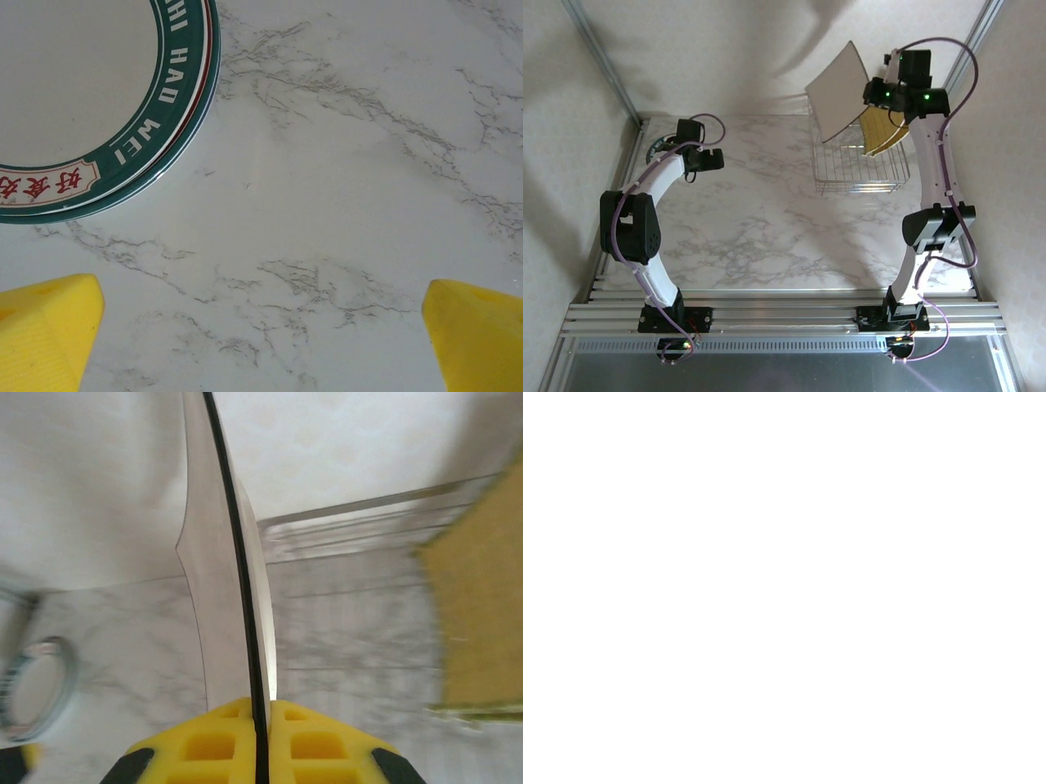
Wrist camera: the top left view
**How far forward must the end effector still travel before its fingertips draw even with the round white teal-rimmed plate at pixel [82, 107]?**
In the pointing direction, the distance still to close between the jaws and the round white teal-rimmed plate at pixel [82, 107] is 105 mm.

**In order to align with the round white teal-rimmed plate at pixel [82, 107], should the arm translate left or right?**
Measured against the claw, the round white teal-rimmed plate at pixel [82, 107] lies left.

